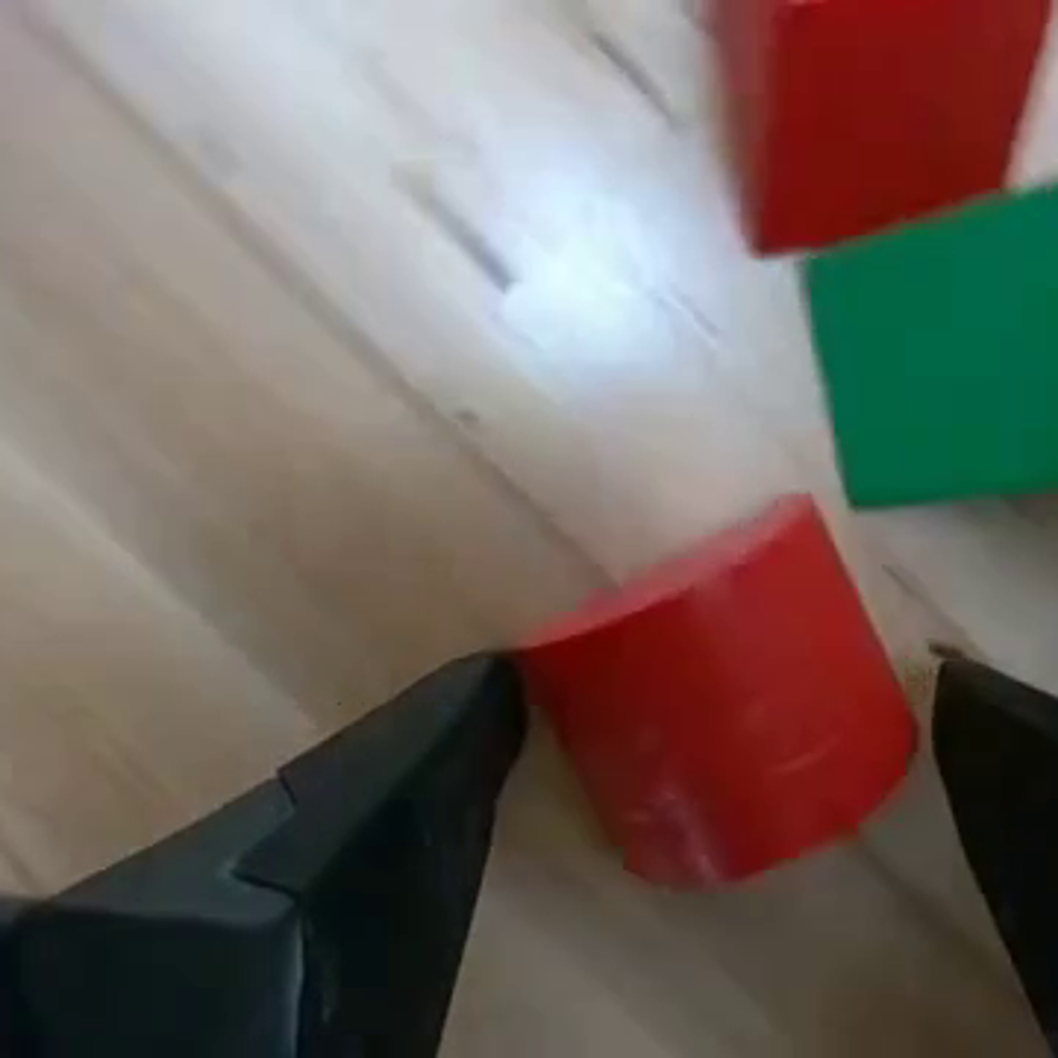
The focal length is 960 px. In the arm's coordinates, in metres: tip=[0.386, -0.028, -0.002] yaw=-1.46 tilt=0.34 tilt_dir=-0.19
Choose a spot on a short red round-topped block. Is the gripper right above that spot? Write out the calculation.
Short red round-topped block: pixel (718, 730)
Spot straight below the gripper: (727, 695)
Error right in the image ~ -0.004 m
Error up in the image ~ -0.001 m
Image right, in the arm's axes = (cos(yaw), sin(yaw)) = (cos(-1.46), sin(-1.46)) = (0.111, -0.994)
Image up, in the arm's axes = (-sin(yaw), cos(yaw)) = (0.994, 0.111)
Move = error right * image right + error up * image up = -0.004 * (0.111, -0.994) + (-0.001) * (0.994, 0.111) = (-0.001, 0.004) m
Goal = tip + move = (0.386, -0.028) + (-0.001, 0.004) = (0.385, -0.024) m
Length of the move = sqrt((-0.001)**2 + 0.004**2) = 0.004 m
Lined up (within 0.02 m)? 0.004 < 0.02, so yes
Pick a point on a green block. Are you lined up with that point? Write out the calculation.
Green block: pixel (1021, 324)
Spot straight below the gripper: (727, 695)
Error right in the image ~ 0.027 m
Error up in the image ~ 0.039 m
Image right, in the arm's axes = (cos(yaw), sin(yaw)) = (cos(-1.46), sin(-1.46)) = (0.111, -0.994)
Image up, in the arm's axes = (-sin(yaw), cos(yaw)) = (0.994, 0.111)
Move = error right * image right + error up * image up = 0.027 * (0.111, -0.994) + 0.039 * (0.994, 0.111) = (0.042, -0.023) m
Goal = tip + move = (0.386, -0.028) + (0.042, -0.023) = (0.428, -0.051) m
Length of the move = sqrt(0.042**2 + (-0.023)**2) = 0.048 m
Lined up (within 0.02 m)? 0.048 >= 0.02, so no
